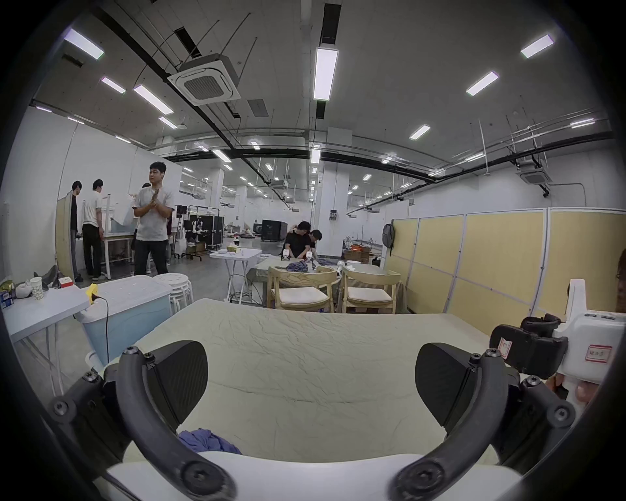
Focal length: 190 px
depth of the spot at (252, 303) Somewhere near 233 cm.
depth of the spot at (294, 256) Somewhere near 338 cm.
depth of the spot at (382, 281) Somewhere near 154 cm.
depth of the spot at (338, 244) Somewhere near 709 cm.
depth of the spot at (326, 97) Somewhere near 250 cm.
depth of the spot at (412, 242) Somewhere near 261 cm.
